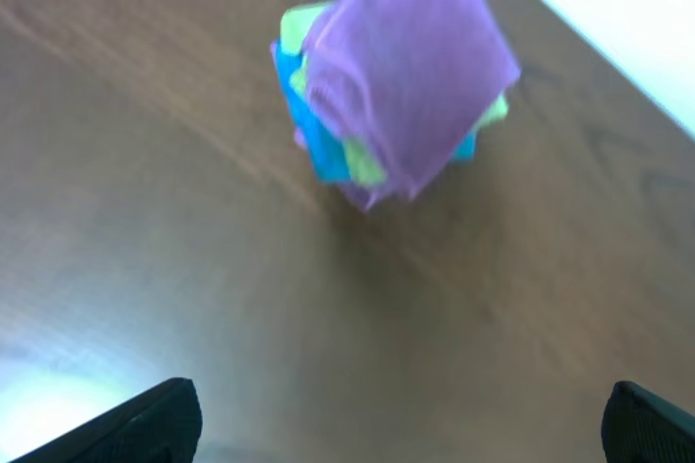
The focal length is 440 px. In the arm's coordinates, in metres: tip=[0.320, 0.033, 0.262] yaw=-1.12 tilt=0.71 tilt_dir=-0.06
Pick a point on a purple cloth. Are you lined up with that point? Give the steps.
Purple cloth: at (414, 66)
Going straight down, the gripper lands at: (260, 336)
Gap right in the picture ~ 0.072 m
Gap up in the picture ~ 0.175 m
Picture right, in the arm's axes = (cos(yaw), sin(yaw)) = (cos(-1.12), sin(-1.12)) = (0.436, -0.900)
Picture up, in the arm's axes = (-sin(yaw), cos(yaw)) = (0.900, 0.436)
Move = gap right * picture right + gap up * picture up = 0.072 * (0.436, -0.900) + 0.175 * (0.900, 0.436) = (0.189, 0.011) m
Goal = tip + move = (0.320, 0.033) + (0.189, 0.011) = (0.509, 0.044) m
Length of the move = sqrt(0.189**2 + 0.011**2) = 0.189 m
Lined up (within 0.02 m)? 0.189 >= 0.02, so no
